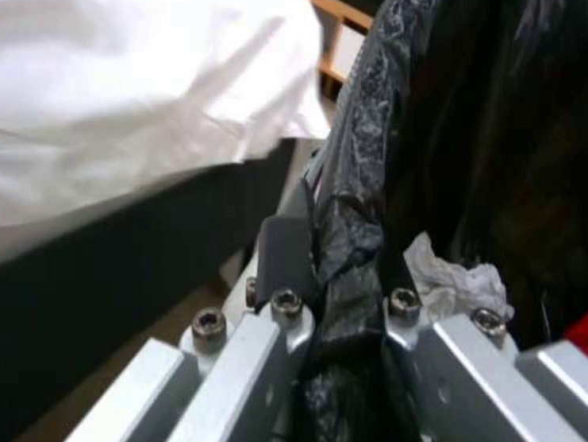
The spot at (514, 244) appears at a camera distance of 222 millimeters.
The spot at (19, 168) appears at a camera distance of 244 millimeters.
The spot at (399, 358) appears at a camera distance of 94 millimeters.
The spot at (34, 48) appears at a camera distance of 241 millimeters.
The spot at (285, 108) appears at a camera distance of 590 millimeters.
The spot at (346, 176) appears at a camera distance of 114 millimeters.
